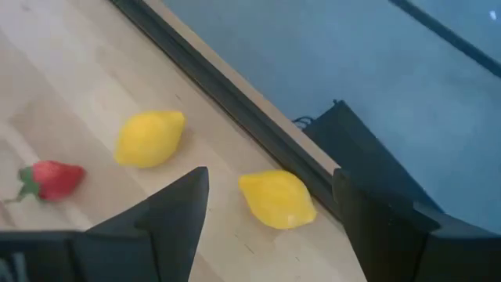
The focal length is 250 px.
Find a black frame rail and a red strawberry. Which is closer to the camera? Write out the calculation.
Black frame rail: at (235, 102), depth: about 22.4 cm
Red strawberry: at (48, 178), depth: about 19.4 cm
Compare the depths: 19.4 < 22.4
Closer to the camera: red strawberry
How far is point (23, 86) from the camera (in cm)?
23.8
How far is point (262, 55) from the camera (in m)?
1.052
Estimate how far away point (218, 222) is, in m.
0.211
